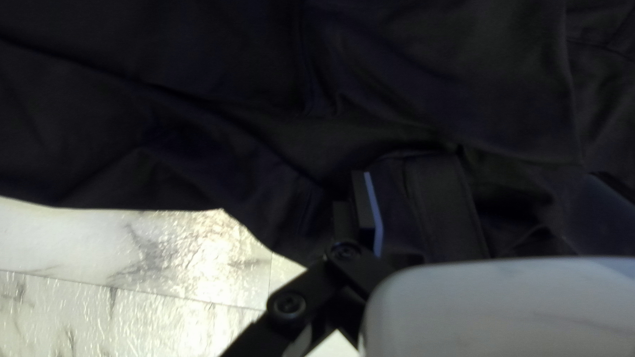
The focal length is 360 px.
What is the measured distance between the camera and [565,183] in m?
0.222

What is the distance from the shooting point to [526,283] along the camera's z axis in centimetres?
7.2

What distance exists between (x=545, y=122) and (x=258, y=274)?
221 mm

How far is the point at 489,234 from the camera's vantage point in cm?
23.6

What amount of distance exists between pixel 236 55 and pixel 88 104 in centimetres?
11.3

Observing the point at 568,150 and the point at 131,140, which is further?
the point at 131,140

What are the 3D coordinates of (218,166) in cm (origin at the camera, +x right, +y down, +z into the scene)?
(-6.9, -1.4, 24.5)

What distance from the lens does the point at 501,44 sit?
21.4cm

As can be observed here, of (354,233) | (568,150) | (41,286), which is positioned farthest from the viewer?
(41,286)

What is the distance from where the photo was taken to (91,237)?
28.8cm

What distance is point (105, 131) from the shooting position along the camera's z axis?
260 mm

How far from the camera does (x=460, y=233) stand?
0.761 feet

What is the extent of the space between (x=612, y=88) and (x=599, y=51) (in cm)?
2.3

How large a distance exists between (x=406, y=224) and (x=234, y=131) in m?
0.134

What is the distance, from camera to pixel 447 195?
9.12 inches

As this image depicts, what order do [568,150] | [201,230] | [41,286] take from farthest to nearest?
1. [41,286]
2. [201,230]
3. [568,150]

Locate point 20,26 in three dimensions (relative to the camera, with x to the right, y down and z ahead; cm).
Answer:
(-21.5, -11.6, 25.7)

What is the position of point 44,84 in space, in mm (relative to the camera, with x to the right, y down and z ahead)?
(-196, -74, 255)

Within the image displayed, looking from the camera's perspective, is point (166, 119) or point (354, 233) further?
point (166, 119)

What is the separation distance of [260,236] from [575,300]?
21.2 cm

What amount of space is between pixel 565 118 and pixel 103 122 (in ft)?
0.999

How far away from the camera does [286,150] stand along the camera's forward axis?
253 millimetres
